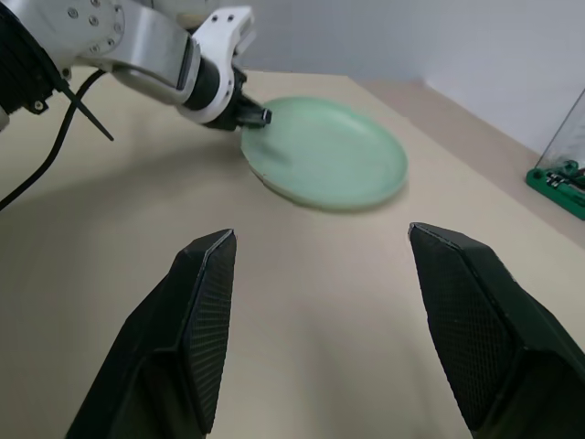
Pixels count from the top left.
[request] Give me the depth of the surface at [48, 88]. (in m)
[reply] 0.226 metres.
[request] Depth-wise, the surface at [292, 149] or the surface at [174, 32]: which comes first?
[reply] The surface at [174, 32].
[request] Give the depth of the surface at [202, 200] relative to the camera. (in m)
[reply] 0.345 metres.
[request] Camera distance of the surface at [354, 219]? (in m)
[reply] 0.362 metres.
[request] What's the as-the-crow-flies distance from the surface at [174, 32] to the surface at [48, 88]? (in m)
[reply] 0.099 metres.
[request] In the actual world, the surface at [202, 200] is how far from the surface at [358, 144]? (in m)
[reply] 0.241 metres.
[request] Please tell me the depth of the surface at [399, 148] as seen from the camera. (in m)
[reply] 0.475 metres.
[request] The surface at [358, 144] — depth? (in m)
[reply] 0.486 metres.
